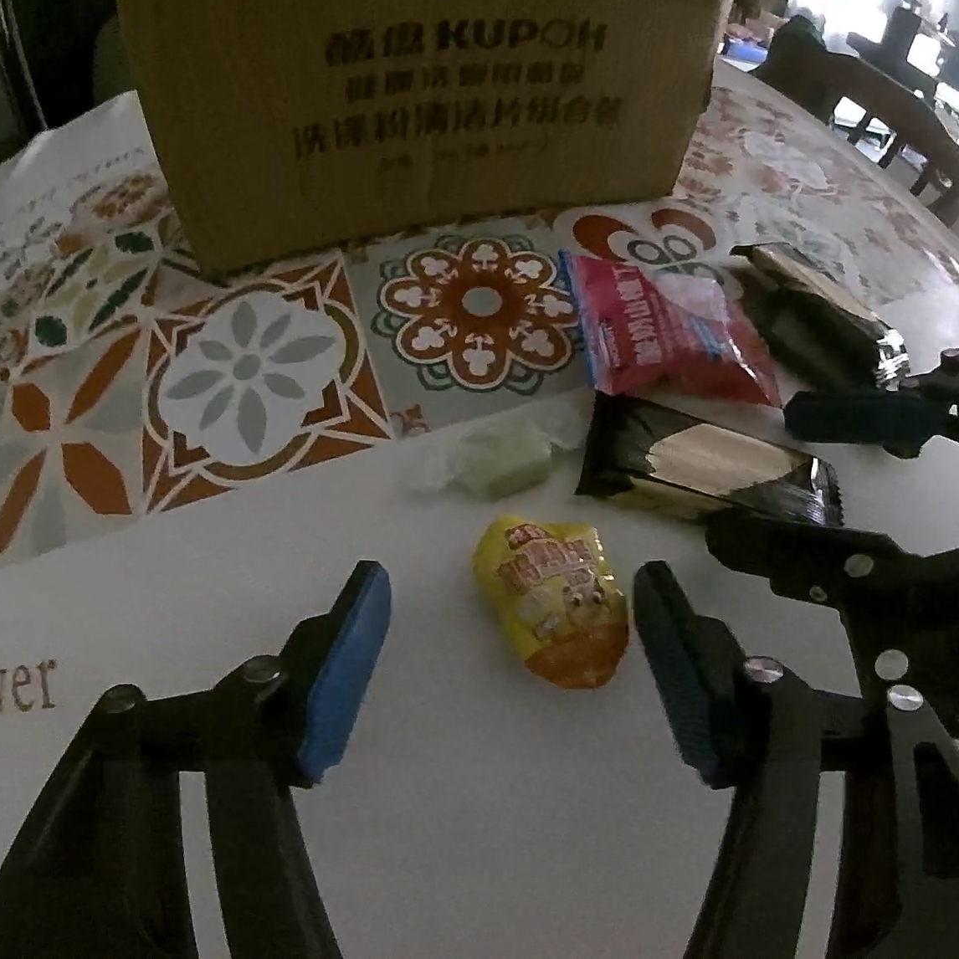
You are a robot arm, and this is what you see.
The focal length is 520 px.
**Question:** In the real world, how wide is the yellow snack pouch, in metres?
**Answer:** 0.030 meters.

**Question:** Guess how far the yellow snack pouch is from the lens. In metres, please.
**Answer:** 0.115 meters.

**Question:** Which is farther away in this picture, the tabletop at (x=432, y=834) or the patterned mat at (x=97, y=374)?
**Answer:** The patterned mat.

